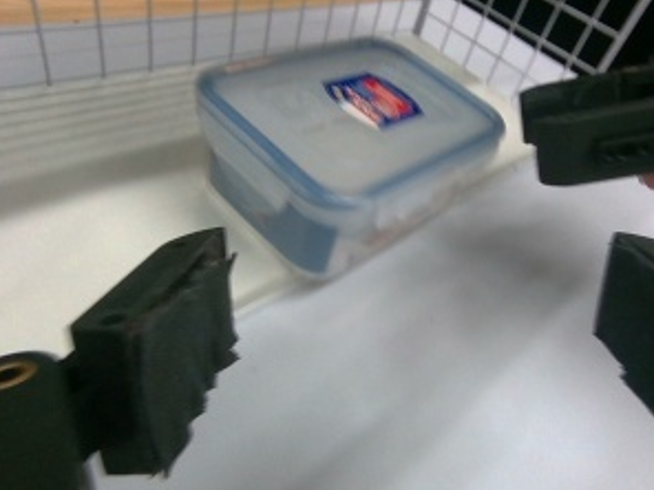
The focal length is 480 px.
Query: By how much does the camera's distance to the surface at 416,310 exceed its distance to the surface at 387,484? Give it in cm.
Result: 5.5cm
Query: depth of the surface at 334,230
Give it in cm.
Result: 16.9cm
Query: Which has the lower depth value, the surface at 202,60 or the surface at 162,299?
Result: the surface at 162,299
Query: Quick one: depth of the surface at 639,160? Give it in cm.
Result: 14.4cm
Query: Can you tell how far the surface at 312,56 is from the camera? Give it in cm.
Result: 22.0cm
